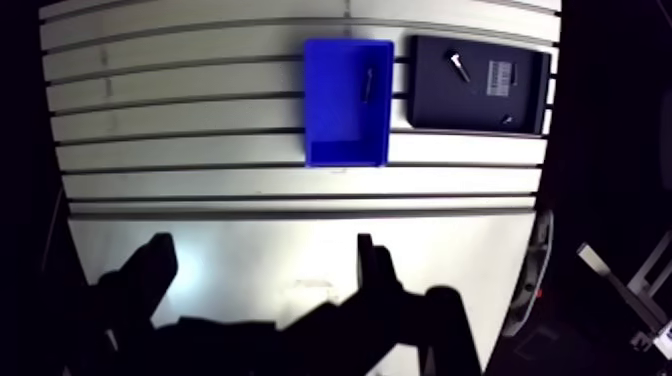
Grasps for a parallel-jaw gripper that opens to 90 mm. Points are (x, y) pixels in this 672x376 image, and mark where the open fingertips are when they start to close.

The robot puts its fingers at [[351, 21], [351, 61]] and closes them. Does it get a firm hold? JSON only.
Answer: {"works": true}

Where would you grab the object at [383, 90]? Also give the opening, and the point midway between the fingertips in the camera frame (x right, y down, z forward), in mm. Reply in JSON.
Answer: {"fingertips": [[361, 83], [405, 83]], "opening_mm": 56, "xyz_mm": [64, -143, 458]}

